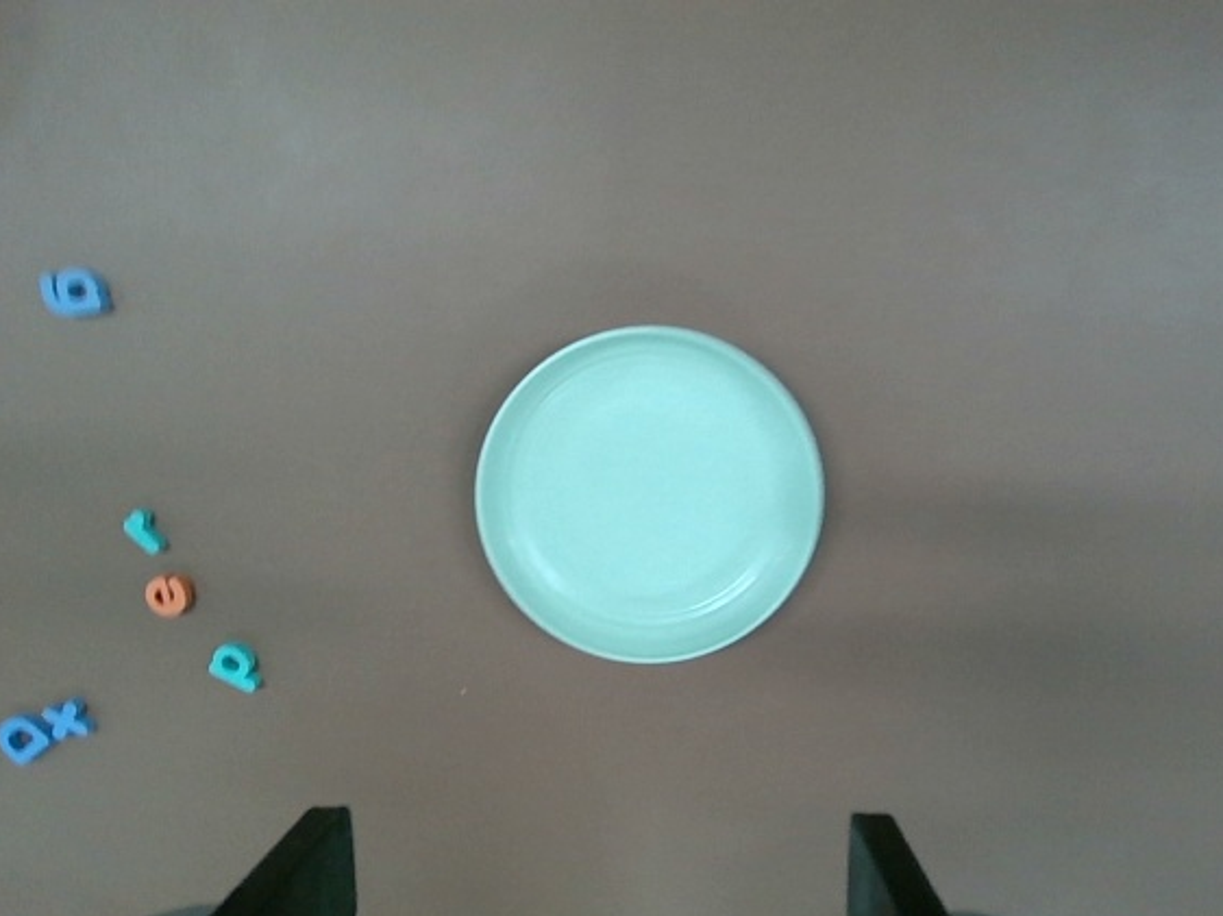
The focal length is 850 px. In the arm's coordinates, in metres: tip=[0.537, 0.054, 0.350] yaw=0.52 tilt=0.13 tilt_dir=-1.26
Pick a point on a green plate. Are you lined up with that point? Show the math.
Green plate: pixel (651, 477)
Where the gripper would land: (656, 484)
Offset right in the image: about -0.003 m
Offset up in the image: about 0.005 m
Image right, in the arm's axes = (cos(yaw), sin(yaw)) = (cos(0.52), sin(0.52)) = (0.868, 0.497)
Image up, in the arm's axes = (-sin(yaw), cos(yaw)) = (-0.497, 0.868)
Move = offset right * image right + offset up * image up = -0.003 * (0.868, 0.497) + 0.005 * (-0.497, 0.868) = (-0.005, 0.003) m
Goal = tip + move = (0.537, 0.054) + (-0.005, 0.003) = (0.532, 0.057) m
Length of the move = sqrt((-0.005)^2 + 0.003^2) = 0.006 m
Lined up (within 0.02 m)? 0.006 < 0.02, so yes
